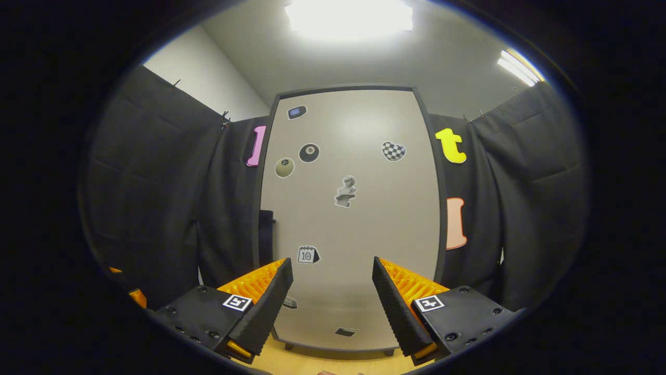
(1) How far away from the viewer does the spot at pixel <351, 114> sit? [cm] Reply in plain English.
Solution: The z-distance from the camera to the spot at pixel <351, 114> is 32.5 centimetres.
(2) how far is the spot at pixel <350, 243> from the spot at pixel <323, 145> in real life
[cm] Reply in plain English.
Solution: The segment joining the spot at pixel <323, 145> and the spot at pixel <350, 243> has a length of 21.5 centimetres.
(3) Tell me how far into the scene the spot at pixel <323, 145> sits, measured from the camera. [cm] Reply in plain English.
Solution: The camera sees the spot at pixel <323, 145> at a depth of 31.7 centimetres.
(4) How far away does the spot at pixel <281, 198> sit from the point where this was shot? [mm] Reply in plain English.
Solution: Relative to the camera, the spot at pixel <281, 198> sits at a depth of 302 millimetres.
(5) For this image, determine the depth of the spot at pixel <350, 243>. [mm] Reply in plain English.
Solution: From where the picture was taken, the spot at pixel <350, 243> is about 267 millimetres away.
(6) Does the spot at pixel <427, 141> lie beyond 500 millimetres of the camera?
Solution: no
